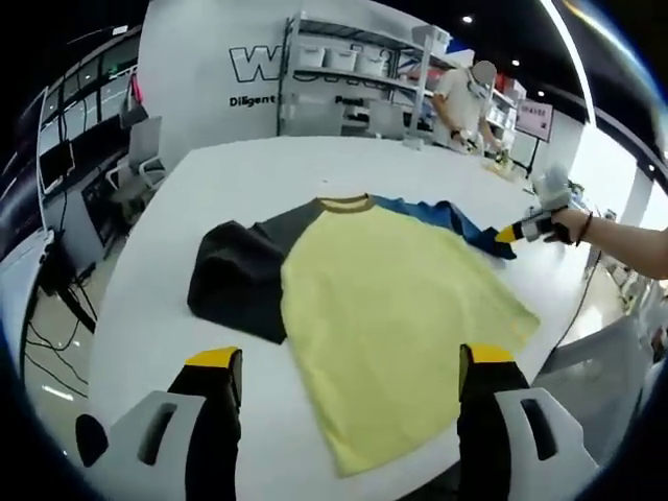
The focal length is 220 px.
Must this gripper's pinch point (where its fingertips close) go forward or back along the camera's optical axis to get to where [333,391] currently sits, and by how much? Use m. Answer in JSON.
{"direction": "forward", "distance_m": 0.057}

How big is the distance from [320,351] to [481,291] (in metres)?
0.266

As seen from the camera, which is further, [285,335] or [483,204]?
[483,204]

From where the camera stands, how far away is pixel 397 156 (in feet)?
2.851

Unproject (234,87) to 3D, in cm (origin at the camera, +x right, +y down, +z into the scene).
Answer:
(-116.7, -181.6, 175.9)

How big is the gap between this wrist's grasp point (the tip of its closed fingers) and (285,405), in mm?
113

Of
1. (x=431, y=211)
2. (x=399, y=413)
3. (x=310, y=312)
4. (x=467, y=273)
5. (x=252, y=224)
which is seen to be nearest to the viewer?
(x=399, y=413)

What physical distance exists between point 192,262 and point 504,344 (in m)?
0.475

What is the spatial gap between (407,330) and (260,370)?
17.1 centimetres

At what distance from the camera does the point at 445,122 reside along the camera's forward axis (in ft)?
4.060

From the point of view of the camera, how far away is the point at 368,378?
7.68 inches

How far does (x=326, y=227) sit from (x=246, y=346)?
0.784 ft

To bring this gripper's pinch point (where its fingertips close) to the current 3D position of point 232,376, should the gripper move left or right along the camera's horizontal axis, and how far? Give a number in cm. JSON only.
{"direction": "left", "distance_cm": 4.2}

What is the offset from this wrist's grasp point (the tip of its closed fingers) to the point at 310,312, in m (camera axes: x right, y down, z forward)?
(-0.031, 0.021, 0.124)

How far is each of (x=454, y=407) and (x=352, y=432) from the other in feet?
0.366

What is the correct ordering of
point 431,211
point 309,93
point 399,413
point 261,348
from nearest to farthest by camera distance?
point 399,413, point 261,348, point 431,211, point 309,93

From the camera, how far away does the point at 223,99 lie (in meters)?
1.792

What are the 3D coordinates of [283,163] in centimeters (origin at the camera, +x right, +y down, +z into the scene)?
(-17.5, -27.2, 64.2)

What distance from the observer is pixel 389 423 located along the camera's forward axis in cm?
15.8

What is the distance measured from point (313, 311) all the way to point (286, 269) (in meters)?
0.073

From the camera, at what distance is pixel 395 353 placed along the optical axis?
0.718ft

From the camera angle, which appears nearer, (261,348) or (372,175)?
(261,348)

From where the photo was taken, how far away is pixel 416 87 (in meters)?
1.936

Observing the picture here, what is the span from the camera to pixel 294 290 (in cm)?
26.8

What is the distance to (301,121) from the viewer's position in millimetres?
1750

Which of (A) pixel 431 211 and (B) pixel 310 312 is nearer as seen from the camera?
(B) pixel 310 312

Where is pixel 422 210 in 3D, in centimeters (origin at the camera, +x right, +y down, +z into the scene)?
(18.9, -9.1, 47.6)
